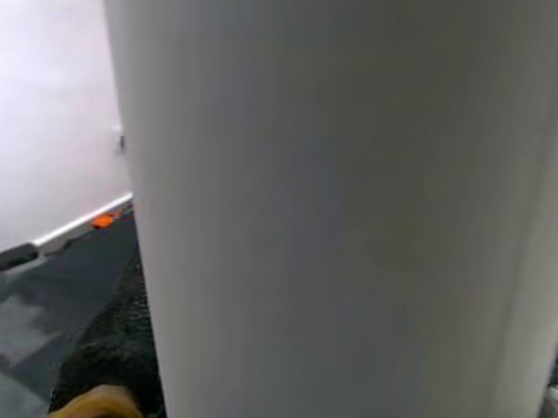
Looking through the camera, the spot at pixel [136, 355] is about 65 mm away.
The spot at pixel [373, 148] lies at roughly 50 mm from the camera.
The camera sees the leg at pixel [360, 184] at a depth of 51 mm.
